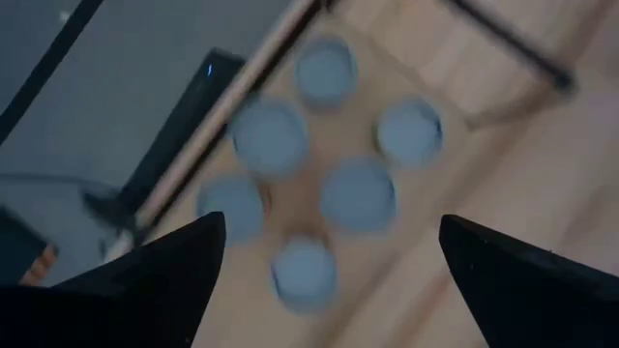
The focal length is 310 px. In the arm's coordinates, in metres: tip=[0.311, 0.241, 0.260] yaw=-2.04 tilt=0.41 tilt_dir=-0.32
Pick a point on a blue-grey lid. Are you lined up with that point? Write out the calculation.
Blue-grey lid: at (358, 199)
Where the gripper would land: (336, 211)
Gap right in the picture ≈ 0.017 m
Gap up in the picture ≈ 0.010 m
Picture right, in the arm's axes = (cos(yaw), sin(yaw)) = (cos(-2.04), sin(-2.04)) = (-0.452, -0.892)
Picture up, in the arm's axes = (-sin(yaw), cos(yaw)) = (0.892, -0.452)
Move = gap right · picture right + gap up · picture up = 0.017 · (-0.452, -0.892) + 0.010 · (0.892, -0.452) = (0.001, -0.020) m
Target = tip + move = (0.311, 0.241) + (0.001, -0.020) = (0.312, 0.221) m
Distance to move = √(0.001² + (-0.020)²) = 0.02002 m
Lined up (within 0.02 m)? 0.02002 ≥ 0.02, so no
